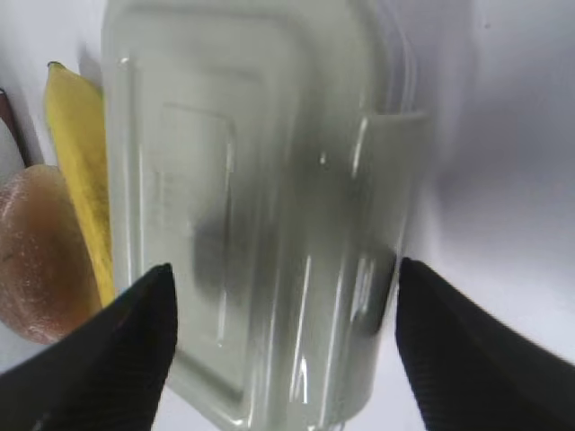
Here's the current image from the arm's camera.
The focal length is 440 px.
**Question:** What's the distance from the claw tips to the banana seen at (73,99) (cm)? Digits only.
**Answer:** 16.3

**Question:** Is it a move to the right to line the TCP up with the bread seen at (48,289)? (Y/N)
**Answer:** N

**Question:** Suppose you drive the end effector forward by 5cm. Would you still come up short of the bread seen at (48,289)? (Y/N)
**Answer:** Y

